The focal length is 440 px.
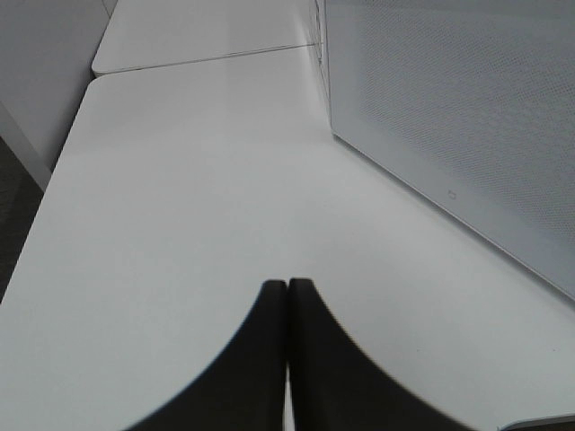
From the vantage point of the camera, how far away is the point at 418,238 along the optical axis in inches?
17.07

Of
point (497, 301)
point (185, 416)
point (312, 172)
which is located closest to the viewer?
point (185, 416)

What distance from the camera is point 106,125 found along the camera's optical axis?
638mm

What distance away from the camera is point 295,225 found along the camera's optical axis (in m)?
0.464

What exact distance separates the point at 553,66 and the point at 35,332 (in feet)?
1.543

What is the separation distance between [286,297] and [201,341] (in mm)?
309

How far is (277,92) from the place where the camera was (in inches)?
25.38

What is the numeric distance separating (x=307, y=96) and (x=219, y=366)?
0.578 meters

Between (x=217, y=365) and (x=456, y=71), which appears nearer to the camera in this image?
(x=217, y=365)

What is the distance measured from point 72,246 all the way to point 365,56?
36.6 cm

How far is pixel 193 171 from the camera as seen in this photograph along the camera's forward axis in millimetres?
545

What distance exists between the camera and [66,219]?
1.691 ft

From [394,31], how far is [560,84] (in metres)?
0.144

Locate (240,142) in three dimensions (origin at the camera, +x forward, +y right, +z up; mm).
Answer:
(574, -59, 70)

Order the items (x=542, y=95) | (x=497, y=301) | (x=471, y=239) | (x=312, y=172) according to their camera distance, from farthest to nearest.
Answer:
(x=312, y=172) → (x=471, y=239) → (x=497, y=301) → (x=542, y=95)

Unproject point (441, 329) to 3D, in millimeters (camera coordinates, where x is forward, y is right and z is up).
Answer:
(369, 129, -110)

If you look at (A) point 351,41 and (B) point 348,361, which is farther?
(A) point 351,41

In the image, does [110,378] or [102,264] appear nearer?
[110,378]

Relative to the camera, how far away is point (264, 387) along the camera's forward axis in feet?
0.228

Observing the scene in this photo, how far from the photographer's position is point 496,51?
1.012 feet

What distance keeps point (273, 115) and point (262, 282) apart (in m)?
0.269

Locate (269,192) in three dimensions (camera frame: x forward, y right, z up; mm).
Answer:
(504, -19, 4)

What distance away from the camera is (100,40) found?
83.1 cm
